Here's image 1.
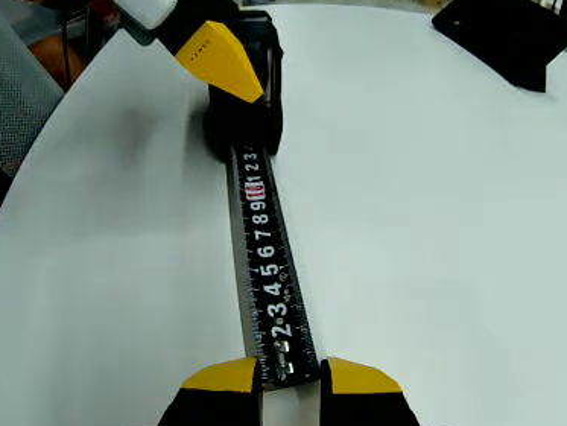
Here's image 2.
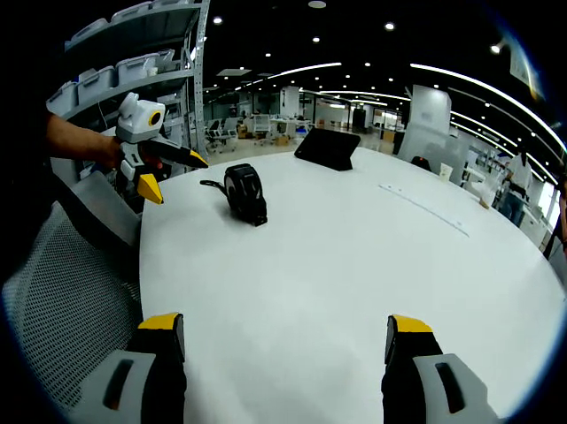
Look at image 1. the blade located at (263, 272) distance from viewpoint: 13.8 cm
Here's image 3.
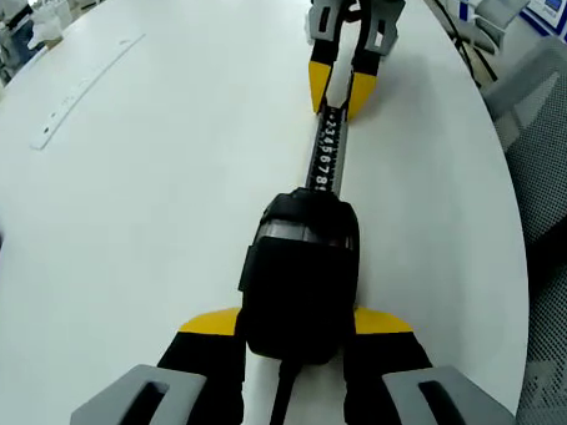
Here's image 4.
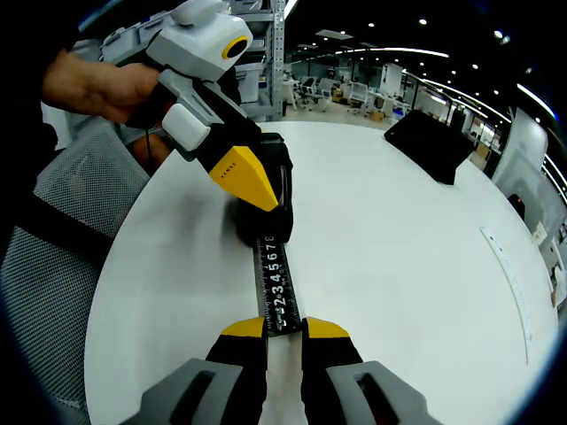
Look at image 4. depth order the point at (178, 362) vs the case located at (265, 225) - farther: the case located at (265, 225)
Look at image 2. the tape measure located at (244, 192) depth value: 28.7 cm
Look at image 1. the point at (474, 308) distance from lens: 14.1 cm
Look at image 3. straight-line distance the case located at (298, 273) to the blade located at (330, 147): 15.2 cm
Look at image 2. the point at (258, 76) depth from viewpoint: 422.1 cm
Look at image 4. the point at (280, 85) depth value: 69.7 cm
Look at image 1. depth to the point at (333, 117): 23.8 cm
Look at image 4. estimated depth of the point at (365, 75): 362.6 cm
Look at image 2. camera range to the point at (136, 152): 18.9 cm
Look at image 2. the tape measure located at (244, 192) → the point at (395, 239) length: 26.1 cm
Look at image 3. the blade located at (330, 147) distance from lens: 21.8 cm
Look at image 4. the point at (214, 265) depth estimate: 15.6 cm
